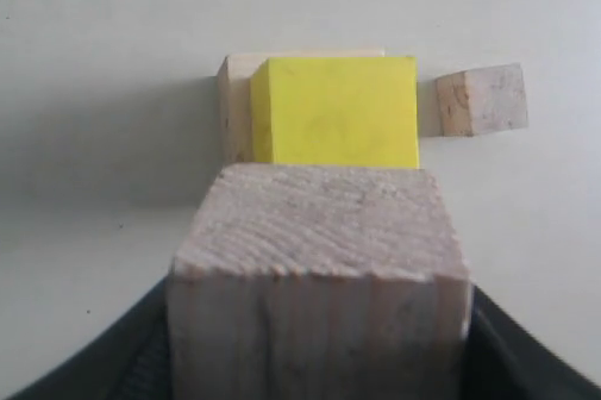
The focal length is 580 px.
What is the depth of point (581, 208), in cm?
41.8
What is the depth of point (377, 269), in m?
0.09
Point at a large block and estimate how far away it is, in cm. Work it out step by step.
Location: (318, 286)
Edge pixels: (169, 319), (468, 319)
Apparent size = 468 − 169 = 299 px
True size ≈ 4.4 cm
Depth = focal length × true size ÷ apparent size = 580 × 4.4 ÷ 299 = 8.5 cm
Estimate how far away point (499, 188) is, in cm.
40.3
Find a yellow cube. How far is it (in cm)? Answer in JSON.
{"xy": [321, 110], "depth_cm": 22.9}
